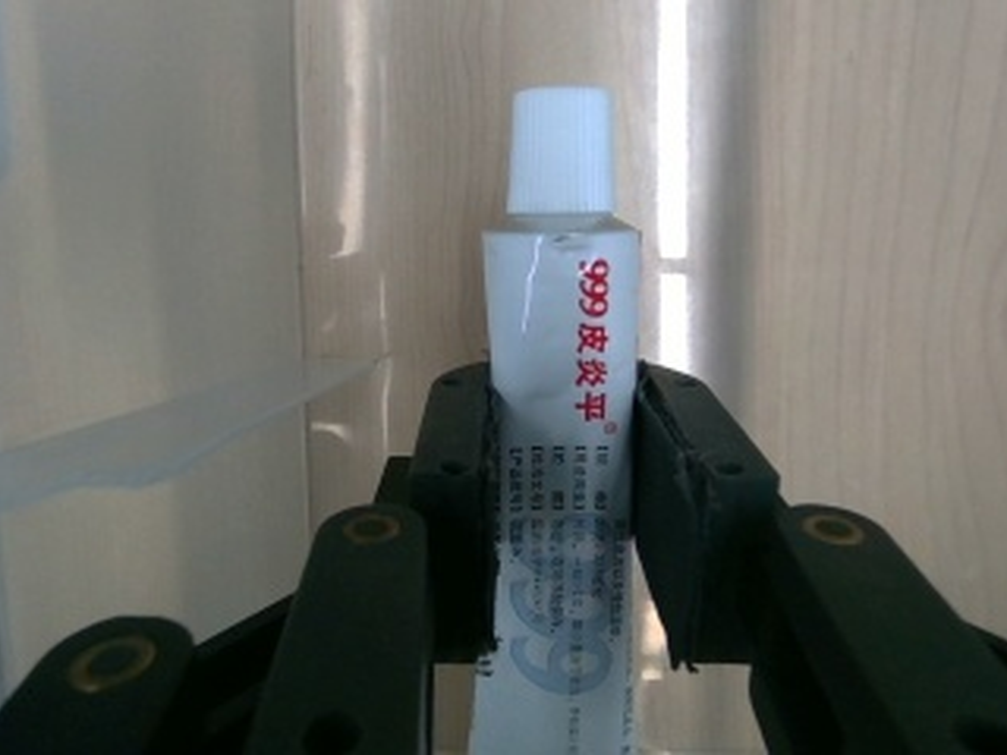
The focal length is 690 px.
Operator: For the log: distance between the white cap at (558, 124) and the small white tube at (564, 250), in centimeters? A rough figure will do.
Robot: 2
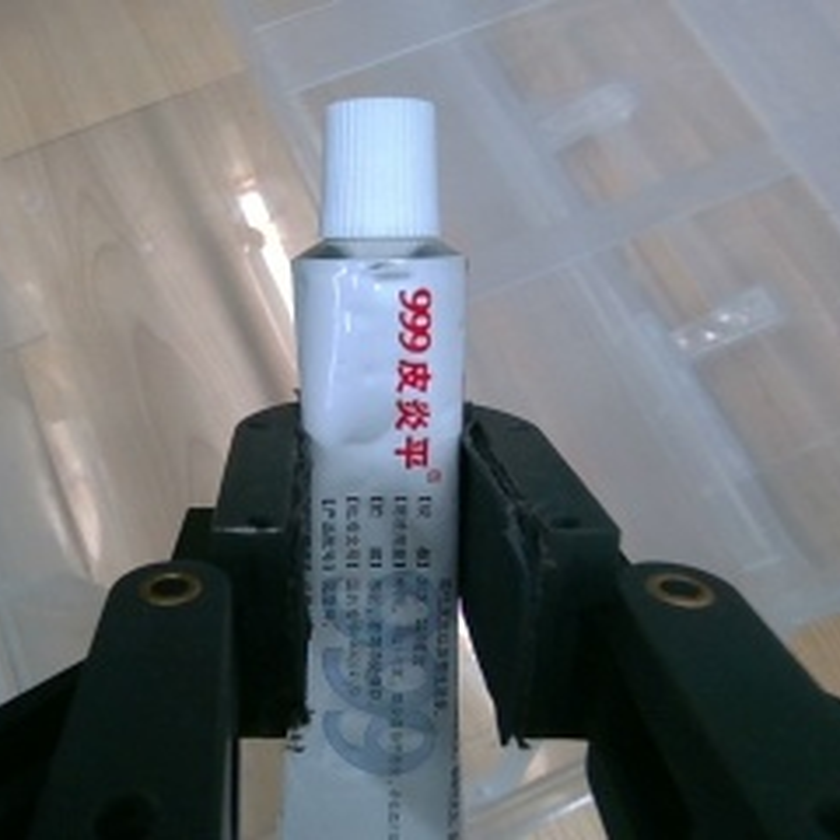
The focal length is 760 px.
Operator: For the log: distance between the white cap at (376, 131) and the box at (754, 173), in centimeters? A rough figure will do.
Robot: 32
